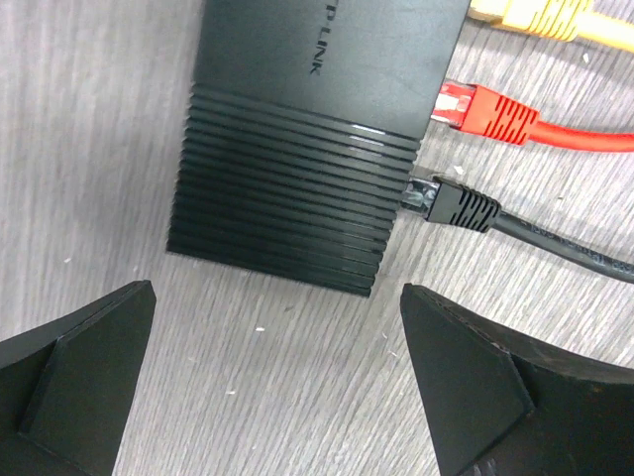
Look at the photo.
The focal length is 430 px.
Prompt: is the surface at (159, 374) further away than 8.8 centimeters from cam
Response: yes

